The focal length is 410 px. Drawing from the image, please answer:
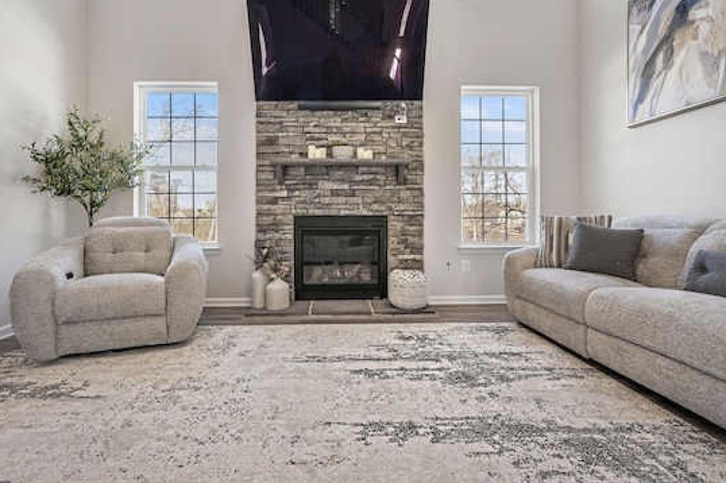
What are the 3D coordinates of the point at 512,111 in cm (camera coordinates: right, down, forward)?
(166, -146, 461)

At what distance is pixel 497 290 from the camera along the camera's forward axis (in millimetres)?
4476

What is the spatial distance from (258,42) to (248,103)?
609mm

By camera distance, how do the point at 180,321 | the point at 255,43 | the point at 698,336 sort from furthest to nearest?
the point at 255,43 > the point at 180,321 > the point at 698,336

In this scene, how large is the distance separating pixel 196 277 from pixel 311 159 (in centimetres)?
180

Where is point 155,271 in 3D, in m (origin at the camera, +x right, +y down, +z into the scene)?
(-1.63, 0.24, 3.21)

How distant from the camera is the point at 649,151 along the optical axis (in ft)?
11.6

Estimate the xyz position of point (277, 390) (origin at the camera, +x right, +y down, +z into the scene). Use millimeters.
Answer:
(-439, 756, 2123)

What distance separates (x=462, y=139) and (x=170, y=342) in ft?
11.4

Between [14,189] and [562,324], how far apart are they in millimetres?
4169

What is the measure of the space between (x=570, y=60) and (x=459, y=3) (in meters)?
1.36

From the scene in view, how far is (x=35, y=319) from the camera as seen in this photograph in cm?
244

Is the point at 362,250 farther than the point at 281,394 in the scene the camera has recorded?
Yes

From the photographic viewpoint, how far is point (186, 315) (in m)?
2.79

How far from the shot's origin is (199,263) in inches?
115

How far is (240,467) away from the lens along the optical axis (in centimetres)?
146

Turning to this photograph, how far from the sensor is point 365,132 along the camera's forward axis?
435 centimetres

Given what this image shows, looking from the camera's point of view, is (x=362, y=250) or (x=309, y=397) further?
(x=362, y=250)

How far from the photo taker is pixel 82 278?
2886mm

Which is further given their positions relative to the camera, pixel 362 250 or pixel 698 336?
pixel 362 250

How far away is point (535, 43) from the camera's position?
14.6 feet

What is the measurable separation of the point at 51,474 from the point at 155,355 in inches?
50.1

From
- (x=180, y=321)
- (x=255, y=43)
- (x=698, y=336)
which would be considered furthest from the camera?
(x=255, y=43)
